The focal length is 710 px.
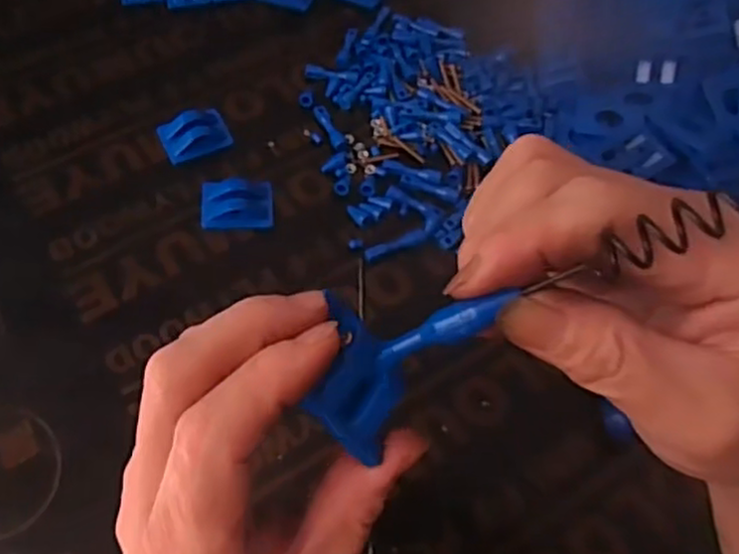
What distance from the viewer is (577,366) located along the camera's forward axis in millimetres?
201

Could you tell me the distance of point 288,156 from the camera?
0.465 m

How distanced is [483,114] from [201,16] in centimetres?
22.5

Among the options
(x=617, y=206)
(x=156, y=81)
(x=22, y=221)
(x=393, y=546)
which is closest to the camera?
(x=617, y=206)

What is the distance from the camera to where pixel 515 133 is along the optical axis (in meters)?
0.489

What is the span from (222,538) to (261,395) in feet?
0.120

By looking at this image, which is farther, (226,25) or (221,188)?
(226,25)

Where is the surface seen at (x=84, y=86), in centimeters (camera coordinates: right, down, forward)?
(-20.2, -13.5, 47.0)

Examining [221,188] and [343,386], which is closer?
[343,386]

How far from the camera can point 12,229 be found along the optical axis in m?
0.404

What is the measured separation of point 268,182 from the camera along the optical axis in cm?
44.8

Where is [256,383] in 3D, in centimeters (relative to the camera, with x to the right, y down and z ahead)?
(-3.0, 2.7, 18.7)

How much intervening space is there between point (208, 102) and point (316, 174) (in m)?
0.095

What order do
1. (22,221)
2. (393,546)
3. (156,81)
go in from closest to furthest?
(393,546), (22,221), (156,81)

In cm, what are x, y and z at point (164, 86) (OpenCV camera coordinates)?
(-14.7, -13.6, 48.2)

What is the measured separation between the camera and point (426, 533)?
1.183 feet

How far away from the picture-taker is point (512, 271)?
192 mm

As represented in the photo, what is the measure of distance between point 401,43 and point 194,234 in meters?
0.220

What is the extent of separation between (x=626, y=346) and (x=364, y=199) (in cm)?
27.3

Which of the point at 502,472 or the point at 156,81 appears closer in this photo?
the point at 502,472

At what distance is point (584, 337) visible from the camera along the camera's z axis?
197 millimetres

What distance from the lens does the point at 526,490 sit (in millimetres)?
386

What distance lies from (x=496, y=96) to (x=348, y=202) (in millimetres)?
136
